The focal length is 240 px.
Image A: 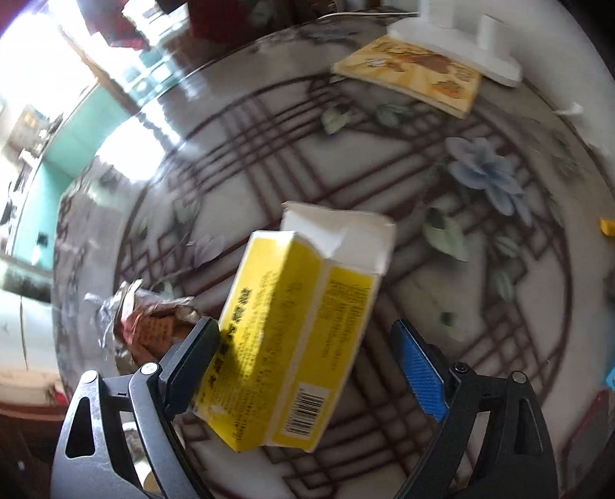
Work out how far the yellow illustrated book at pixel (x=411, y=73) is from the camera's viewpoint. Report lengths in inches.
Approx. 7.5 inches
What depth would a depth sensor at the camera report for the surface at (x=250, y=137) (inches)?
Approx. 8.3 inches
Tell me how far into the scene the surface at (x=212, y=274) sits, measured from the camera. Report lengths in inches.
Approx. 6.9 inches
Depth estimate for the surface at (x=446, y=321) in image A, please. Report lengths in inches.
Approx. 5.0 inches
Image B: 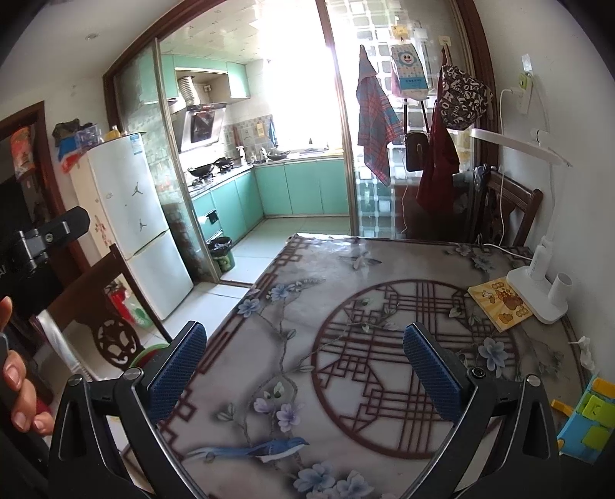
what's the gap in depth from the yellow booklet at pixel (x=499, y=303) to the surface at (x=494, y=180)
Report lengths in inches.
Approx. 12.9 inches
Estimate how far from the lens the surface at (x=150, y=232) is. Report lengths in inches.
Approx. 60.8 inches
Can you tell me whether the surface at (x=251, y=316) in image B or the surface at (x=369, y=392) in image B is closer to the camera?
The surface at (x=369, y=392) in image B
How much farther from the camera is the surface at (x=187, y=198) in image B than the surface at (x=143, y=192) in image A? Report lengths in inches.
57.0 inches
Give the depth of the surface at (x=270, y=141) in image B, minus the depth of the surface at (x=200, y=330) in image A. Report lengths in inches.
119.4 inches
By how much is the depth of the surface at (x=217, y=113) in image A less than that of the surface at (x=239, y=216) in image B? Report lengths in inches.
97.6 inches
